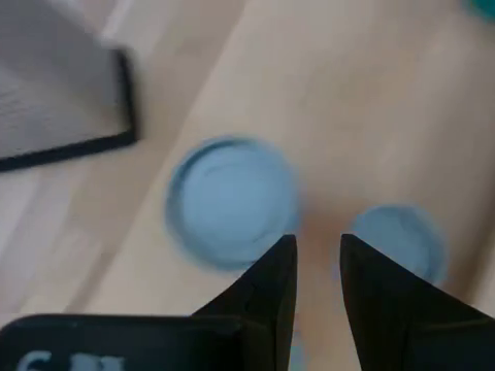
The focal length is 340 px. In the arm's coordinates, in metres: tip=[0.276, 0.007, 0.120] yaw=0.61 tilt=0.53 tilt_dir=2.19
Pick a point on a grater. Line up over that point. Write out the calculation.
Grater: at (42, 94)
Going straight down, the gripper lands at: (301, 248)
Error right in the image: about -0.137 m
Error up in the image: about 0.078 m
Image right, in the arm's axes = (cos(yaw), sin(yaw)) = (cos(0.61), sin(0.61)) = (0.820, 0.573)
Image up, in the arm's axes = (-sin(yaw), cos(yaw)) = (-0.573, 0.820)
Move = error right * image right + error up * image up = -0.137 * (0.820, 0.573) + 0.078 * (-0.573, 0.820) = (-0.157, -0.015) m
Target = tip + move = (0.276, 0.007) + (-0.157, -0.015) = (0.119, -0.008) m
Length of the move = sqrt((-0.157)^2 + (-0.015)^2) = 0.158 m
Already lined up (within 0.02 m)? 0.158 >= 0.02, so no
